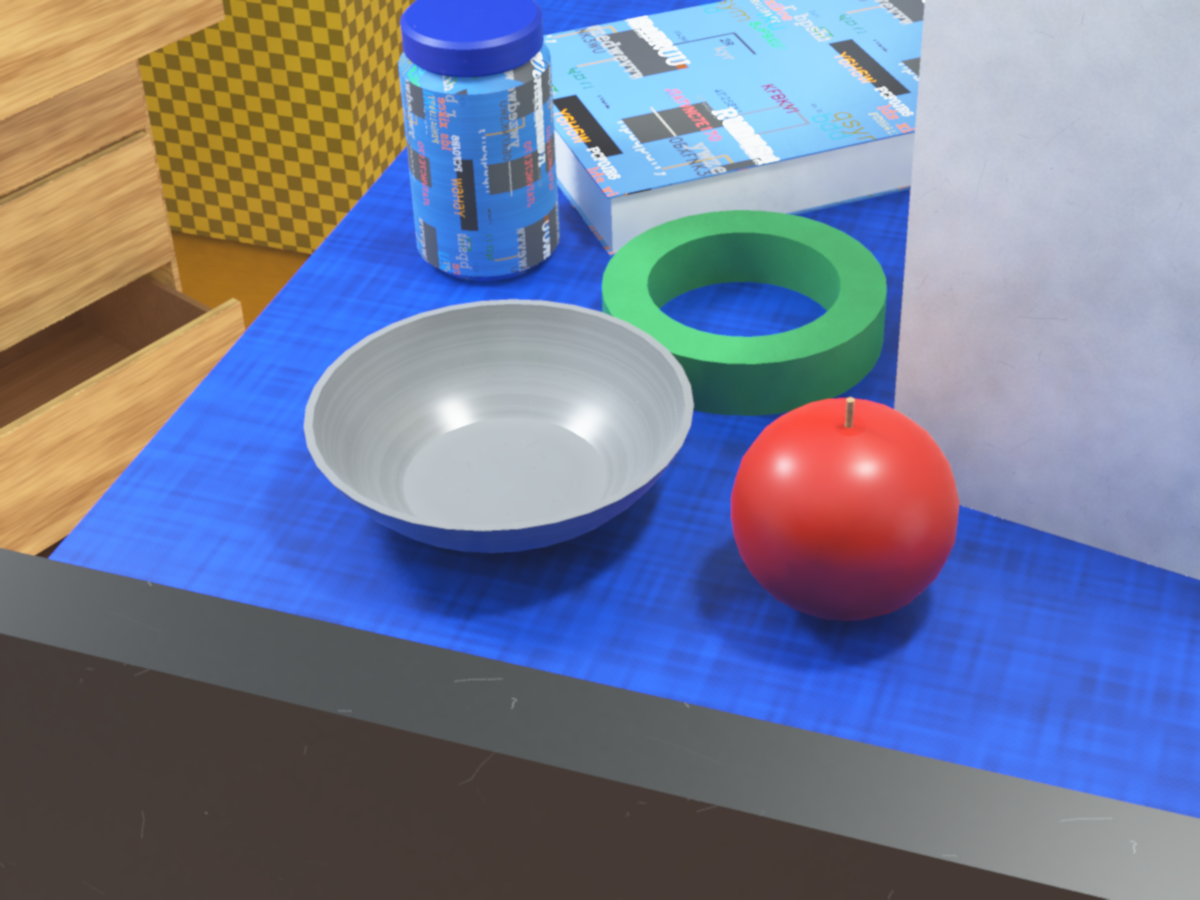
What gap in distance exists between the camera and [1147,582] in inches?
25.97

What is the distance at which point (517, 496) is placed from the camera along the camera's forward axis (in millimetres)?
700

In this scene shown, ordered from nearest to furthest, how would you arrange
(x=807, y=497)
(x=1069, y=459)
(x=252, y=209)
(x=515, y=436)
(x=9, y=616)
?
1. (x=9, y=616)
2. (x=807, y=497)
3. (x=1069, y=459)
4. (x=515, y=436)
5. (x=252, y=209)

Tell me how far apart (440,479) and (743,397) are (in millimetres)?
119

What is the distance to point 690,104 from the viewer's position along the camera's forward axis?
0.879m

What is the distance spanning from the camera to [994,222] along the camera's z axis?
624 millimetres

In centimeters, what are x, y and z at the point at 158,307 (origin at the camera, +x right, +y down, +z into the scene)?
(-50.4, -16.3, 224.0)

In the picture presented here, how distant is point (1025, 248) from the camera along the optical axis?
0.623m

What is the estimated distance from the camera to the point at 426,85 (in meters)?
0.768

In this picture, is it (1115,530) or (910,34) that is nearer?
(1115,530)

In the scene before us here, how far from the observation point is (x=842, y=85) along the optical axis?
0.890 meters

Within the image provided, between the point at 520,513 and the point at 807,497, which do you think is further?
the point at 520,513

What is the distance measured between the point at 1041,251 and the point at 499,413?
21.9cm

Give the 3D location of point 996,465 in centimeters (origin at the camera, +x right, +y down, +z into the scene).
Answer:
(13.7, 0.5, 67.7)

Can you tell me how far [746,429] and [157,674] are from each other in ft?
1.389

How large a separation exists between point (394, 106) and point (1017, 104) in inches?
76.53

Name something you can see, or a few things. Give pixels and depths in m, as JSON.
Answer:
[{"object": "jar", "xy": [480, 135], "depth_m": 0.774}, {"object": "bowl", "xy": [499, 423], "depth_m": 0.735}]

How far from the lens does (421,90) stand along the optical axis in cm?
77.0
